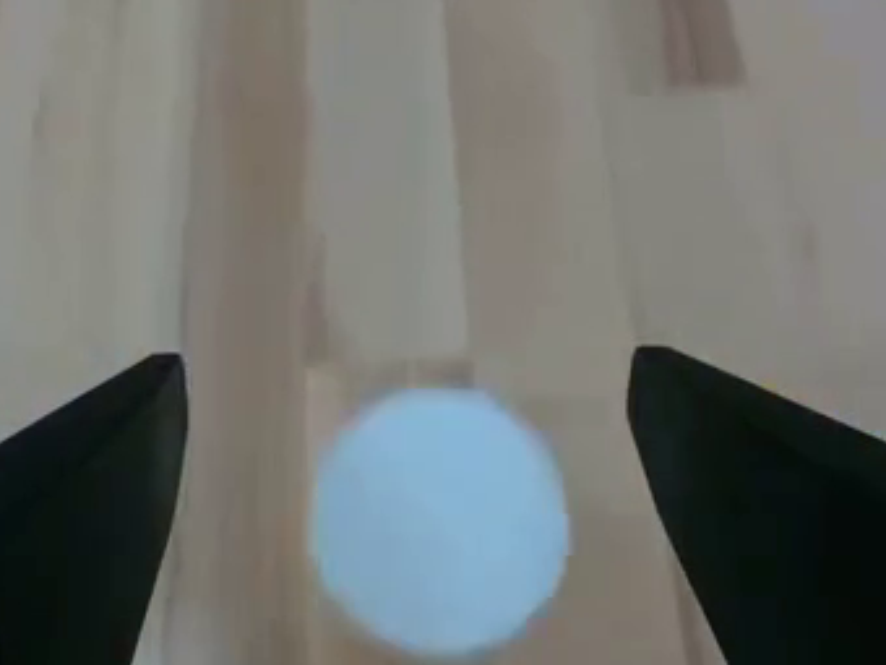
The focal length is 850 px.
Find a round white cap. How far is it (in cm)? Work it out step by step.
Pixel: (441, 520)
Edges: (311, 524), (569, 524)
Span in pixels = 569 - 311 = 258 px
True span ≈ 4.4 cm
Depth = focal length × true span / span in pixels = 850 × 4.4 / 258 = 14.5 cm
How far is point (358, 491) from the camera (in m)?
0.149
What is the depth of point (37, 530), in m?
0.066
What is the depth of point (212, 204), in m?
0.250
